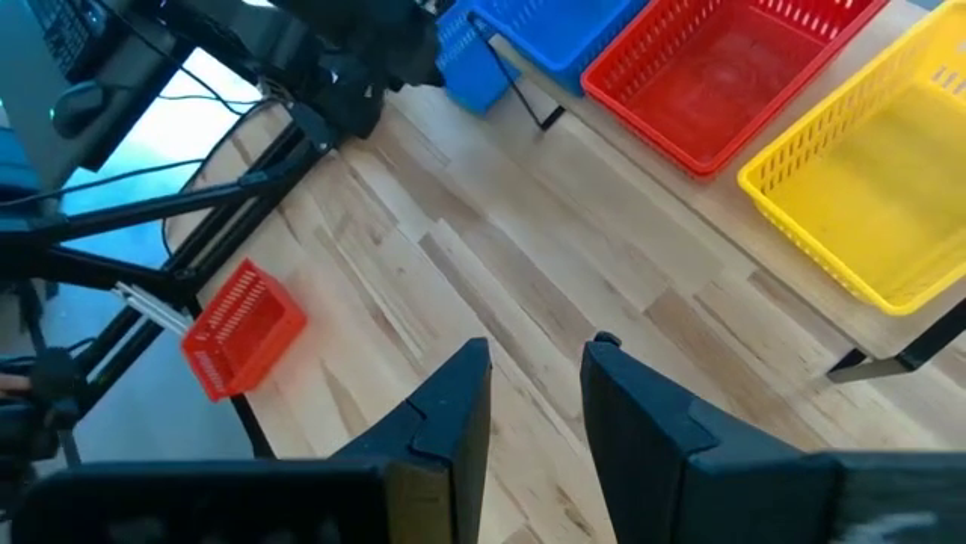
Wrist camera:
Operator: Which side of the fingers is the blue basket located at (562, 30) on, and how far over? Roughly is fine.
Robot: Roughly 0.05 meters right.
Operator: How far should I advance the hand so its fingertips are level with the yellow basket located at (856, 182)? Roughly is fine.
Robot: 0.22 meters in the pointing direction.
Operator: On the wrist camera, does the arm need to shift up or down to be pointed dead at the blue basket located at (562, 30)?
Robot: Looks like up.
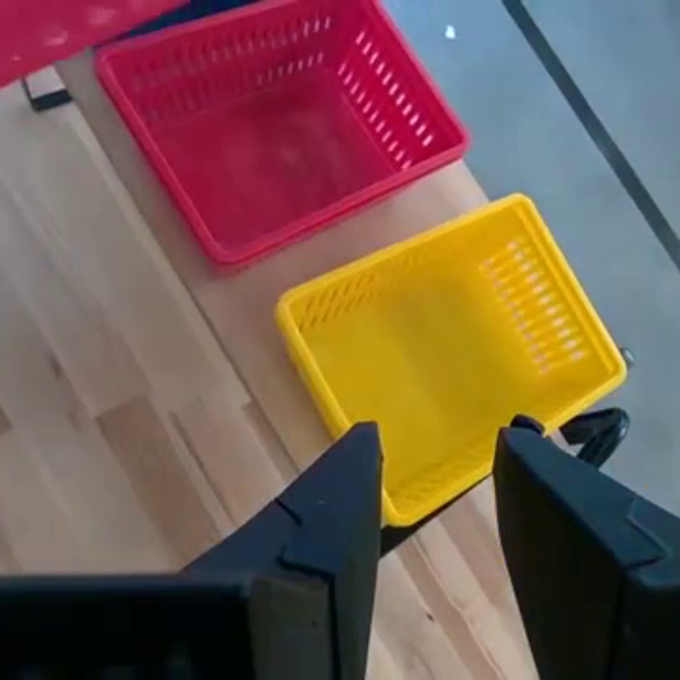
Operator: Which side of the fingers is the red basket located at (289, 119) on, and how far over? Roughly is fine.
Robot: Roughly 0.07 meters left.
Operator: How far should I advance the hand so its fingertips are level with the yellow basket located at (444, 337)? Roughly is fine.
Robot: 0.24 meters in the pointing direction.
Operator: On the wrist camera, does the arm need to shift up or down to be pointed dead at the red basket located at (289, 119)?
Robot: Looks like up.
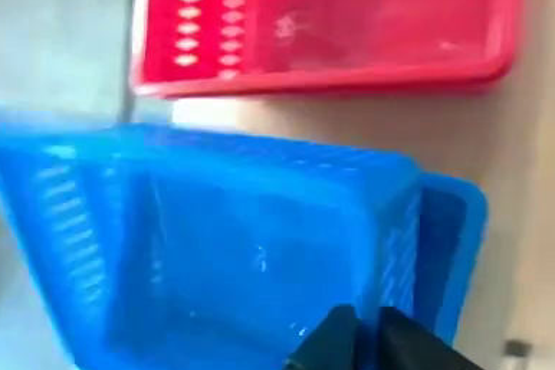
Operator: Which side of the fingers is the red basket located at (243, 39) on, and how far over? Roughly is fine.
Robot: Roughly 0.06 meters left.
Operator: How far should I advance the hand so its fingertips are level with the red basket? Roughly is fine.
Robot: 0.17 meters in the pointing direction.
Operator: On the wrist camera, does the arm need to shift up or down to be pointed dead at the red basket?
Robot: Looks like up.
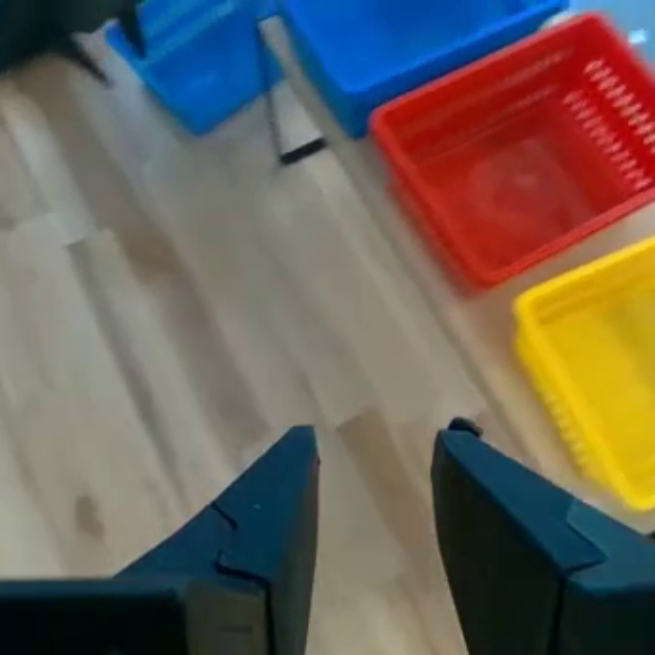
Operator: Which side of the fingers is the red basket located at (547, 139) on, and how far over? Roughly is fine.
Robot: Roughly 0.13 meters right.
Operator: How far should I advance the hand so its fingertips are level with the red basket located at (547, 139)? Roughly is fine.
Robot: 0.32 meters in the pointing direction.
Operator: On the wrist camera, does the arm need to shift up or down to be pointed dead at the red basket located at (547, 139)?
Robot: Looks like up.
